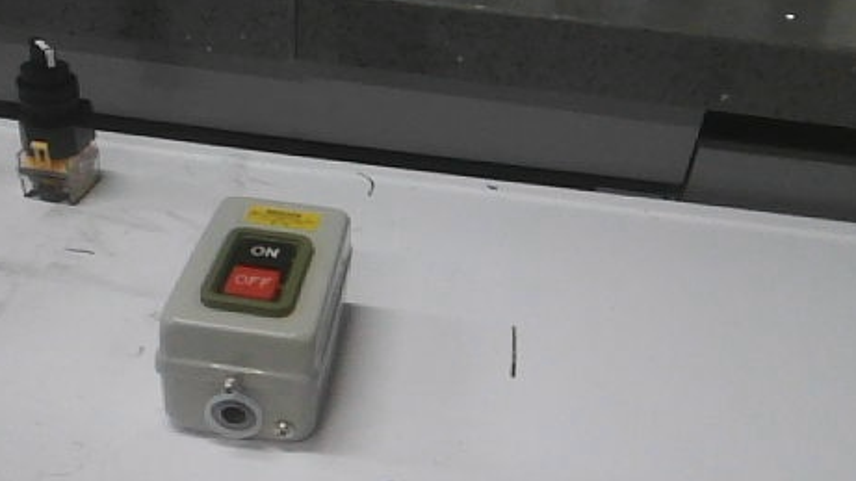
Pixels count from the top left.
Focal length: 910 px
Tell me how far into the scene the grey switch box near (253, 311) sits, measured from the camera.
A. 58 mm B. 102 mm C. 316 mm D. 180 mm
C
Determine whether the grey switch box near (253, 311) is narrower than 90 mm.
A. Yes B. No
A
